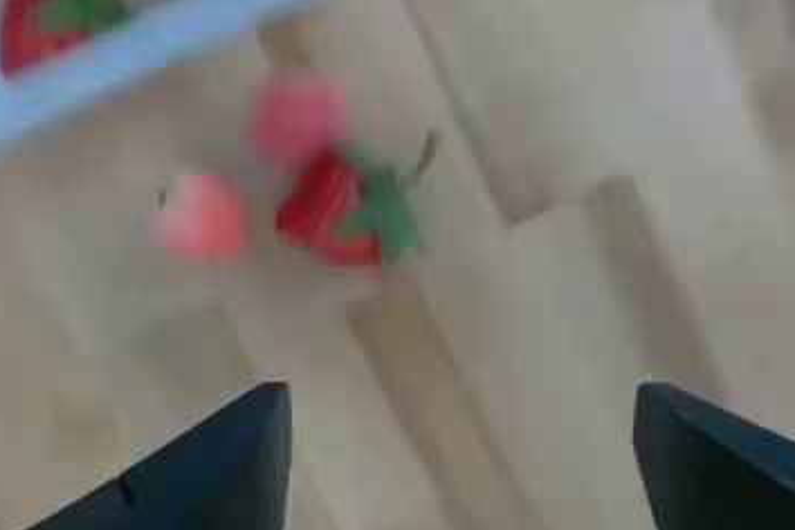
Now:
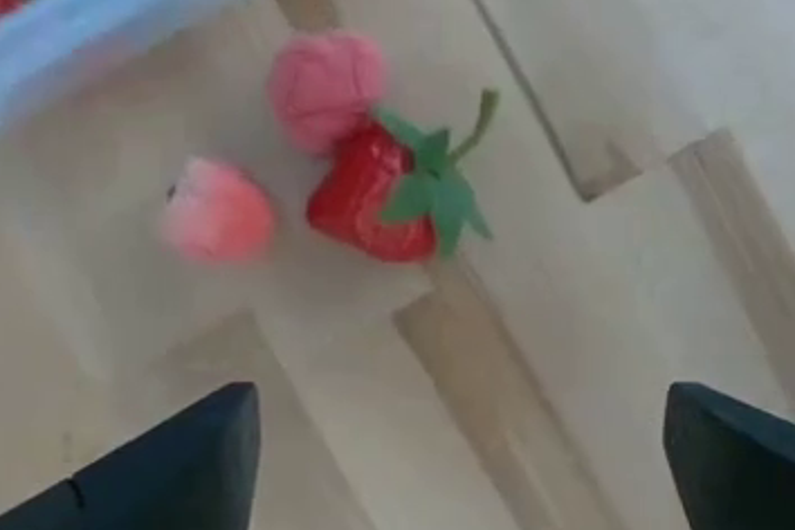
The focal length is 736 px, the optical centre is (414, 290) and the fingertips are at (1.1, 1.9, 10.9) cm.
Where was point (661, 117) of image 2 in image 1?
[577, 163]
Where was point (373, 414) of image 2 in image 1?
[321, 393]
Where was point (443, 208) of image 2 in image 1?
[389, 226]
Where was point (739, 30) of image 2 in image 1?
[641, 95]
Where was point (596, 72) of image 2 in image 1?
[524, 121]
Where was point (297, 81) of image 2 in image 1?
[274, 116]
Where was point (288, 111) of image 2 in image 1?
[264, 137]
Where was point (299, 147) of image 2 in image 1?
[271, 166]
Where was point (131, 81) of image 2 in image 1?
[133, 103]
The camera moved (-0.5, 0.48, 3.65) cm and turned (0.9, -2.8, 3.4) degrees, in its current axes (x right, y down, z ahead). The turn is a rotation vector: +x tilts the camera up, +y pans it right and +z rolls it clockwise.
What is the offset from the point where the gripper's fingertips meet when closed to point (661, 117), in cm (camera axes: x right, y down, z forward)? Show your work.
Match in image 1: (577, 163)
Lens distortion: small
With the camera's turn undone = (577, 163) rotated by (-0.9, 2.8, -3.4) degrees = (607, 163)
Disparity in x = 607 - 661 = -54 px
Pixels from centre = 607 - 414 = 193 px
Depth = (focal length · move right - pixels from centre · move ahead) / disparity = (736 · (-0.5) - 193 · 3.65) / (-54) = (-368 - 704.45) / (-54) = -1072.45 / (-54) = 19.9 cm
Right of the camera = (x - centre x) · depth / focal length = (661 - 414) · 19.9 / 736 = 6.7 cm
Down from the camera = (y - centre y) · depth / focal length = (117 - 290) · 19.9 / 736 = -4.7 cm
Offset = (right, down, depth) - fingertips = (6.7, -4.7, 19.9) - (1.1, 1.9, 10.9) = (5.6, -6.6, 9.0) cm
Would the fingertips close on that exact spot? no
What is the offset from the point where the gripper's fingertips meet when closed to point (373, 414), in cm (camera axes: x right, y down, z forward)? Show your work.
Match in image 1: (321, 393)
Lens distortion: small
With the camera's turn undone = (321, 393) rotated by (-0.9, 2.8, -3.4) degrees = (364, 409)
Disparity in x = 364 - 373 = -9 px, too small to triangulate
Depth by eye ≈ 18.9 cm
Right of the camera = (x - centre x) · depth / focal length = (373 - 414) · 18.9 / 736 = -1.1 cm
Down from the camera = (y - centre y) · depth / focal length = (414 - 290) · 18.9 / 736 = 3.2 cm
Offset = (right, down, depth) - fingertips = (-1.1, 3.2, 18.9) - (1.1, 1.9, 10.9) = (-2.2, 1.3, 8.0) cm
Would the fingertips close on that exact spot? no
